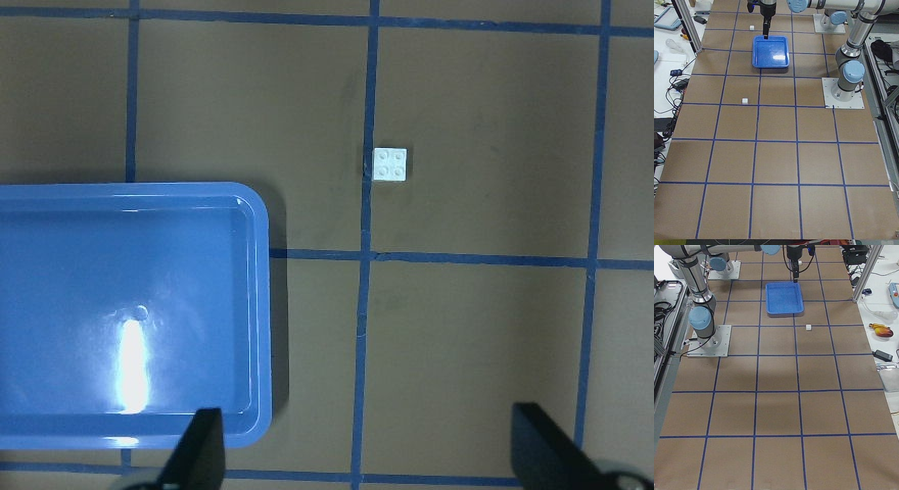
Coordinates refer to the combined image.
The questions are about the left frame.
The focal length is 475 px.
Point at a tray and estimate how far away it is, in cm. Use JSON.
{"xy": [124, 307], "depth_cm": 50.0}
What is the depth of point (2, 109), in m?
0.490
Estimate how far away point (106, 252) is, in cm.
49.7
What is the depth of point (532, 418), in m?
0.133
